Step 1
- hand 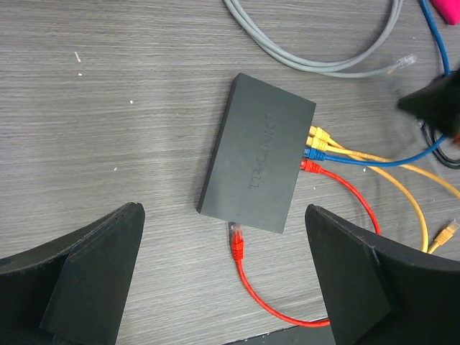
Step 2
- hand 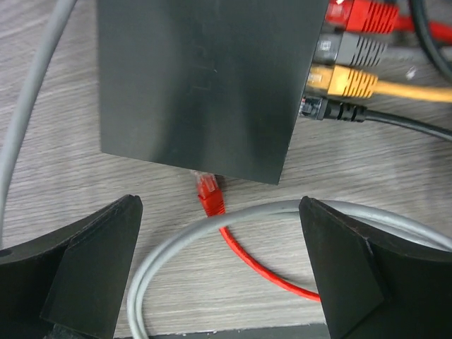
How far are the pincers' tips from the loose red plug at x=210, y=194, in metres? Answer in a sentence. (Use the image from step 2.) The loose red plug at x=210, y=194 lies roughly 0.025 m from the fingertips.
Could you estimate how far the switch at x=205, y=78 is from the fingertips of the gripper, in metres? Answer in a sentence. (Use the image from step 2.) The distance from the fingertips to the switch at x=205, y=78 is 0.065 m.
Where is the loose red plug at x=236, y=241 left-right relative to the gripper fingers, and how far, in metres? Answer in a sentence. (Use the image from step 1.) The lateral move that lines the hand up with the loose red plug at x=236, y=241 is 0.010 m to the right.
